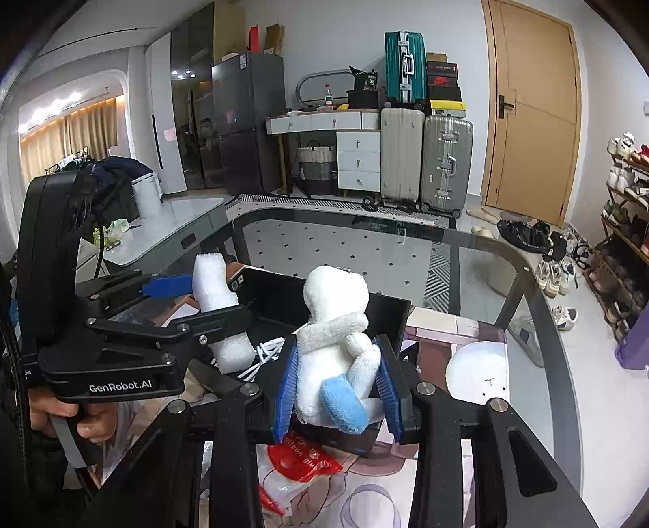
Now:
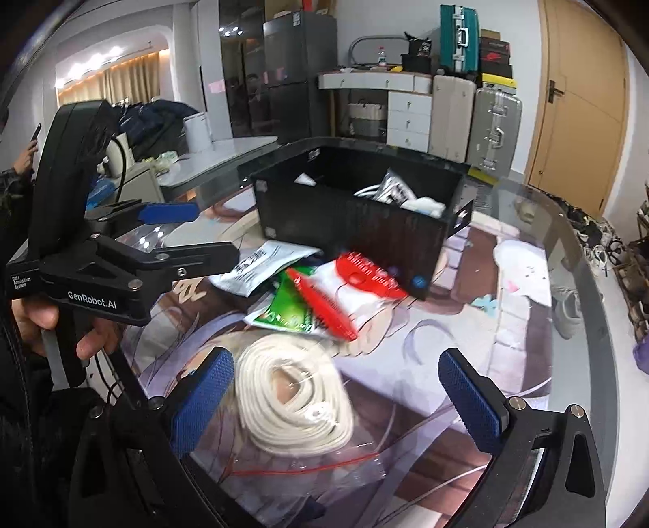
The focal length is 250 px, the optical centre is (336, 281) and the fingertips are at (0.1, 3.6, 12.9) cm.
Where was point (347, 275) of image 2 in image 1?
[277, 460]
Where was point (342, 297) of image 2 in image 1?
[271, 484]
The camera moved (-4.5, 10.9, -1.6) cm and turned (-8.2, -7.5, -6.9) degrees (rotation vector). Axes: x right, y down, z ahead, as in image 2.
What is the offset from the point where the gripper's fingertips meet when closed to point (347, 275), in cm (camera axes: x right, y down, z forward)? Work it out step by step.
Match in image 1: (277, 460)
Lens distortion: too large to triangulate
Depth: about 17.4 cm
Right of the camera = (x - centre x) * depth / focal length = (347 - 336) * 17.4 / 250 = 0.8 cm
Down from the camera = (y - centre y) * depth / focal length = (275 - 281) * 17.4 / 250 = -0.4 cm
From the fingertips = (right, down, depth) - fingertips = (0.8, -0.4, 17.4) - (0.1, 3.6, 12.9) = (0.7, -4.0, 4.5) cm
If I closed now, would that point be between the fingertips? no
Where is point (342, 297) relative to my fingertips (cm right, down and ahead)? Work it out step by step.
Match in image 1: (271, 484)
Lens distortion: too large to triangulate
Depth: about 15.7 cm
Right of the camera = (x - centre x) * depth / focal length = (342 - 336) * 15.7 / 250 = 0.4 cm
Down from the camera = (y - centre y) * depth / focal length = (297 - 281) * 15.7 / 250 = 1.0 cm
From the fingertips = (right, down, depth) - fingertips = (0.4, 1.0, 15.7) - (0.1, 3.6, 12.9) = (0.3, -2.6, 2.8) cm
If I closed now, would that point be between the fingertips? no
